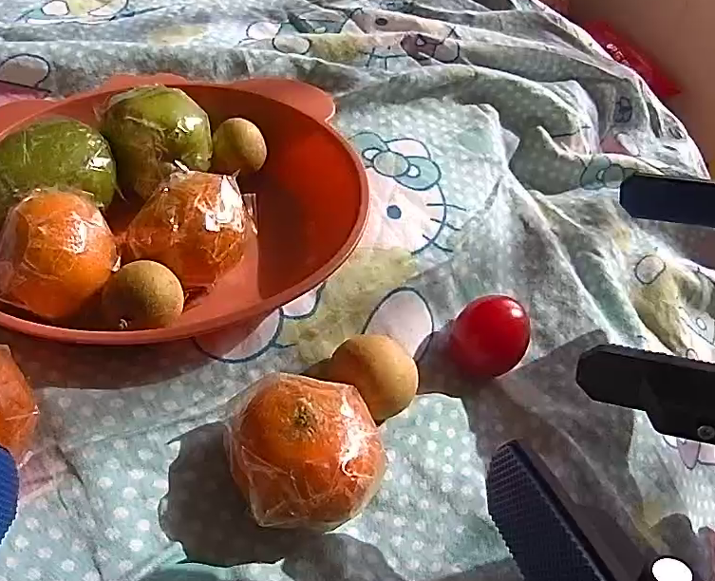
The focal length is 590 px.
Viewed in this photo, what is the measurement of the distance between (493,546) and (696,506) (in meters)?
0.10

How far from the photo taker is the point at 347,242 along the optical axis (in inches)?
7.30

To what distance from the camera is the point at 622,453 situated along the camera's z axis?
0.622 feet

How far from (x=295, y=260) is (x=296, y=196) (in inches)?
1.35

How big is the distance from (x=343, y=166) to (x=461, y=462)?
0.374 feet

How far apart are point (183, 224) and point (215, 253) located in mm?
14

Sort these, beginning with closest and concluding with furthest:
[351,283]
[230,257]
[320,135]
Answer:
1. [230,257]
2. [351,283]
3. [320,135]

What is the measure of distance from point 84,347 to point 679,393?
0.17 metres

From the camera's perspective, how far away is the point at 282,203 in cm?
22.6

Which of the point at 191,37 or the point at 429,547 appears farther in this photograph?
the point at 191,37

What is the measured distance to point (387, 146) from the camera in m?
0.25

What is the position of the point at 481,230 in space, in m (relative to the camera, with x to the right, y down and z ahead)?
(0.052, -0.025, 0.240)

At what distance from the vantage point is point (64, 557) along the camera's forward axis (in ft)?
0.41

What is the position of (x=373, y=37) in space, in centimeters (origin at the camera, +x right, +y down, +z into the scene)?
(1.3, -13.5, 29.4)

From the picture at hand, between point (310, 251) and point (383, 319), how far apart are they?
35 millimetres

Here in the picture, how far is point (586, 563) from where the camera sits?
7.8 centimetres

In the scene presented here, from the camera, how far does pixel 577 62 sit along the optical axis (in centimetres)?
34.3

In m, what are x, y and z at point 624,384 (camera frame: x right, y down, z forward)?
(0.071, 0.024, 0.141)

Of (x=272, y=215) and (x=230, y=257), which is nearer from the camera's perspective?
(x=230, y=257)

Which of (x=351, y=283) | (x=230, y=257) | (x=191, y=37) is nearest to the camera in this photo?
(x=230, y=257)

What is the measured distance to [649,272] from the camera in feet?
0.87

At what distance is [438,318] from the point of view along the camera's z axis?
21.5cm

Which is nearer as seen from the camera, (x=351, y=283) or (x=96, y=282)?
(x=96, y=282)
